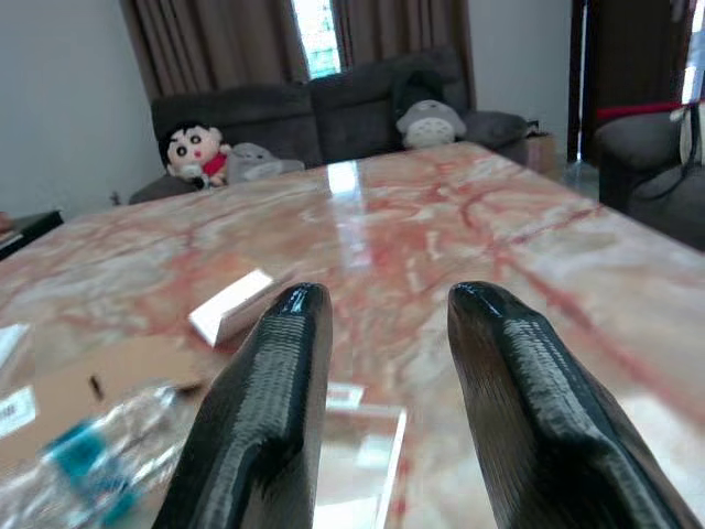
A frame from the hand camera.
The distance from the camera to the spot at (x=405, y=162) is 86.6 centimetres.
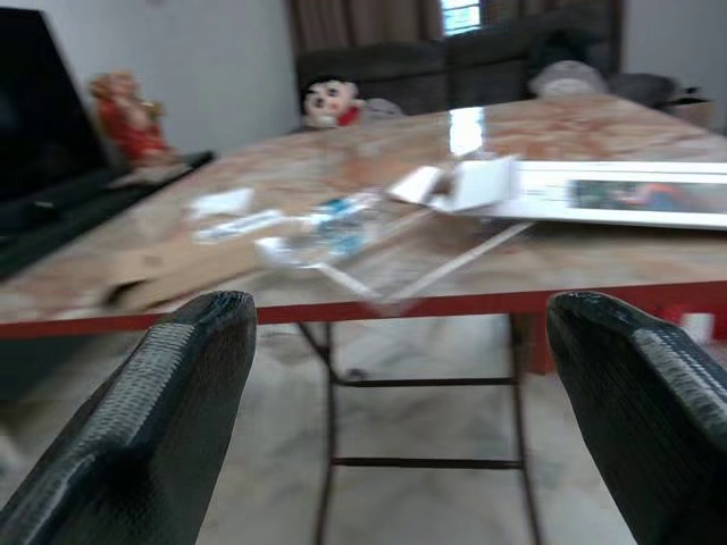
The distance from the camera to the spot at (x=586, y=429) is 8.6 centimetres.
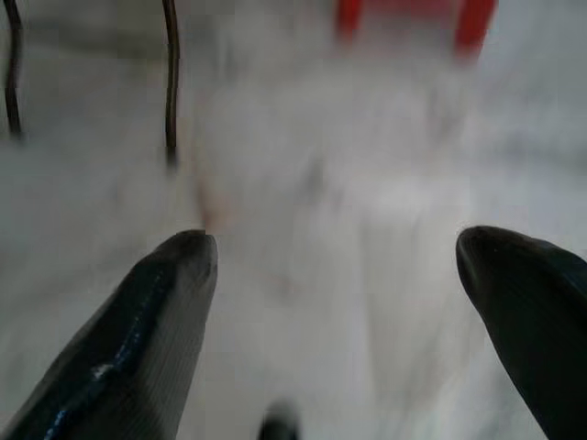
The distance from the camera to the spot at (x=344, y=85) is 84.5 centimetres.
